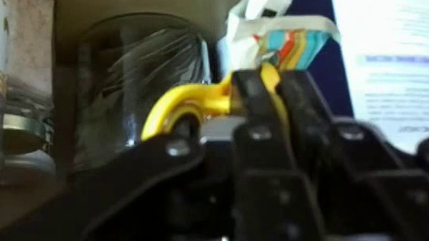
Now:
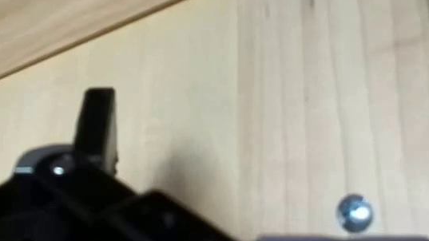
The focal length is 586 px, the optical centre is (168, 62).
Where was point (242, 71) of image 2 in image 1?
out of view
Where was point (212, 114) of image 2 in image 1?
out of view
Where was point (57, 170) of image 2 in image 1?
on the gripper
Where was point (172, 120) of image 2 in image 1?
out of view
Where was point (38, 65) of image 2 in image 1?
out of view
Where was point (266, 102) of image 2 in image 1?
out of view
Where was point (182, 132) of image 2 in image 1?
out of view
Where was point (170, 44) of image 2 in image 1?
out of view
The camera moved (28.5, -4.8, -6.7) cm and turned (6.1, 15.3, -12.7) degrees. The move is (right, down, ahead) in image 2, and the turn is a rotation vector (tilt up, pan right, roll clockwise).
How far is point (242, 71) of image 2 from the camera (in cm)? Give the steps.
Same point in image 1: out of view, so can't triangulate
Depth by eye ≈ 15.3 cm
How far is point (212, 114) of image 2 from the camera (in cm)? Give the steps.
Same point in image 1: out of view, so can't triangulate
Depth by eye ≈ 15.9 cm
